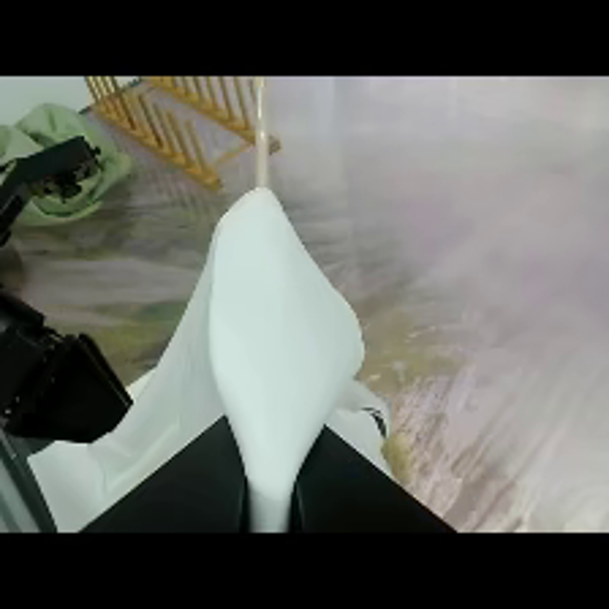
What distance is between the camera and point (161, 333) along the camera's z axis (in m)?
0.701

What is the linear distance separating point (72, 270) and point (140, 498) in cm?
72.6

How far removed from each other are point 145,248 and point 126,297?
8.5 centimetres

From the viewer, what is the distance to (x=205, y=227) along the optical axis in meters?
0.808

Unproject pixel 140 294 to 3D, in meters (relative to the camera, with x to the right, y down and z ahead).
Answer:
(-0.150, -0.050, 0.751)

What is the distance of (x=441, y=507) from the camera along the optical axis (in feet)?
1.657

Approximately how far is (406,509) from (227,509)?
39 mm

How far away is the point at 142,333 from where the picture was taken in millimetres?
707

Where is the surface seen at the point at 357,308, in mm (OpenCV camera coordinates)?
(99, -29, 662)

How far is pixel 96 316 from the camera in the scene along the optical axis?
742mm

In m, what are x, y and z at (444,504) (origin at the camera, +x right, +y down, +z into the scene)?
(0.146, 0.137, 0.506)

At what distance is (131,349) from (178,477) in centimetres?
57.3

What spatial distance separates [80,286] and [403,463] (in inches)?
18.20

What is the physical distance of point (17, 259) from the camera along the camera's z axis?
33.24 inches

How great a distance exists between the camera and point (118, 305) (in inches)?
29.35

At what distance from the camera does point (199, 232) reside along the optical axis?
80.4 centimetres

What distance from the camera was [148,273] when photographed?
77.4cm
